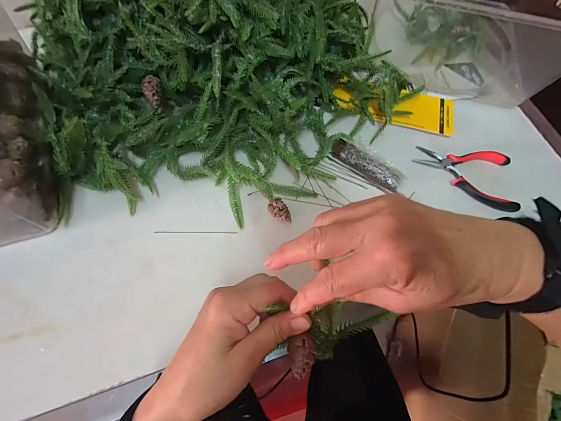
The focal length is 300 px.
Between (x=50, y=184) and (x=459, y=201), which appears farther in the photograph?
(x=459, y=201)

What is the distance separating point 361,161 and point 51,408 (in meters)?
0.440

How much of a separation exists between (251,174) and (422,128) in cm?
26.5

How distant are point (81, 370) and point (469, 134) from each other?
0.571m

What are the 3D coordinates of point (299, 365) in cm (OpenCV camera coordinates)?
(1.5, 11.7, 22.2)

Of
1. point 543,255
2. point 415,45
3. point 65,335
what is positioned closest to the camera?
point 543,255

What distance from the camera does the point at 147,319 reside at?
1.059ft

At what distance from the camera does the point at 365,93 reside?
0.428 meters

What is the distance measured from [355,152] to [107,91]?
32.4cm

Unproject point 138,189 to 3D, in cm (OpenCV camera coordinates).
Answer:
(-18.3, -2.6, 38.0)

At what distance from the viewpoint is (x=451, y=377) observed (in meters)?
0.701

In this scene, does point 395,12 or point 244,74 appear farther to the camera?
point 395,12

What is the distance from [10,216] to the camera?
300 millimetres

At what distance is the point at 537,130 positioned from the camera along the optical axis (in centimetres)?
45.6

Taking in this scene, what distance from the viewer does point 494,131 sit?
44.7 cm

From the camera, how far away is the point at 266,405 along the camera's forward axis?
54.9 centimetres

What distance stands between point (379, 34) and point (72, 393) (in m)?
0.713

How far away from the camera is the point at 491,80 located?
19.38 inches

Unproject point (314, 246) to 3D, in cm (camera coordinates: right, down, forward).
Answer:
(2.2, 2.3, 19.1)

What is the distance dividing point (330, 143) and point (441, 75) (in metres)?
0.249

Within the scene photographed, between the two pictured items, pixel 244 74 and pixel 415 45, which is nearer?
pixel 244 74

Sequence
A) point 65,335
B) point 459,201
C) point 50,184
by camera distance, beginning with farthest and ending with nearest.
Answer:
point 459,201 → point 50,184 → point 65,335

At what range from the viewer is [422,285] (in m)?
0.168
